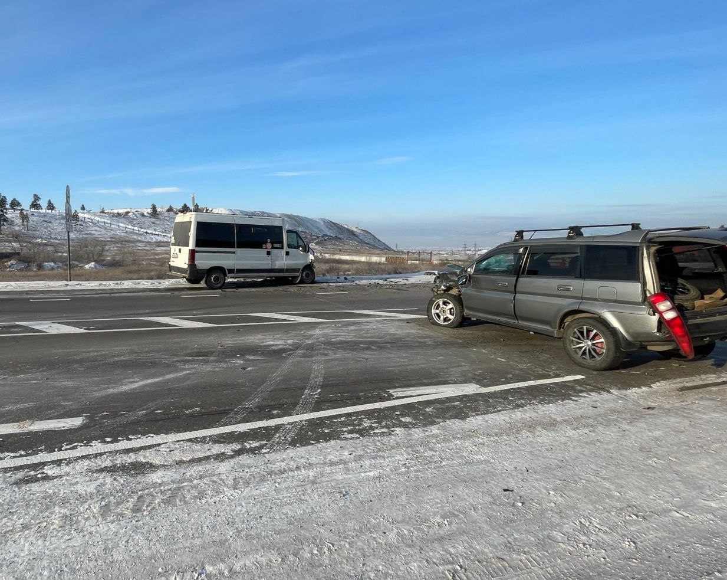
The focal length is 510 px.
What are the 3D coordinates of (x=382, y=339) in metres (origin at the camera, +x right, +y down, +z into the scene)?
(0.31, 0.81, 8.25)

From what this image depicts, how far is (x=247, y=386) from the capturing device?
551 centimetres

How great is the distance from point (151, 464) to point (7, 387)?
9.87 ft

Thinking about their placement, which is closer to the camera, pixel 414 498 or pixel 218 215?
pixel 414 498

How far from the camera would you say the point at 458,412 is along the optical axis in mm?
4695

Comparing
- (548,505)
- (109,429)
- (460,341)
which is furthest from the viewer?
(460,341)

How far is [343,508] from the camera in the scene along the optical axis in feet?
9.91

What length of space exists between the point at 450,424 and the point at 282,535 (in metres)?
2.03

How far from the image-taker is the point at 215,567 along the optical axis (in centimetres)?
249

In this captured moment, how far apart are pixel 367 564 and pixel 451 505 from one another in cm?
76

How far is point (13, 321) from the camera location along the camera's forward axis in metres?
10.2

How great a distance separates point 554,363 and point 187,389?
4607 mm

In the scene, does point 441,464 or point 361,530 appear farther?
point 441,464

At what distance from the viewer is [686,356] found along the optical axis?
5.58m

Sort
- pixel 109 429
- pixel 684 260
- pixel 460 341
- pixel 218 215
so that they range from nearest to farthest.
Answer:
pixel 109 429 < pixel 684 260 < pixel 460 341 < pixel 218 215

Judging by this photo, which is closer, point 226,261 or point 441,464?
point 441,464

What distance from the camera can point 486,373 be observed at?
614cm

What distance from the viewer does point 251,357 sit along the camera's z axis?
6898 millimetres

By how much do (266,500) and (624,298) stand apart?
4828 millimetres

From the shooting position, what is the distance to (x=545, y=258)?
717 centimetres

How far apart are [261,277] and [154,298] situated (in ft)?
15.3

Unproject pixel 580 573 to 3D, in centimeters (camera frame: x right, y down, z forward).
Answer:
(107, 140, 249)

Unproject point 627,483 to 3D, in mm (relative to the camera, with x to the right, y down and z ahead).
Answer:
(1752, 1286, 3361)
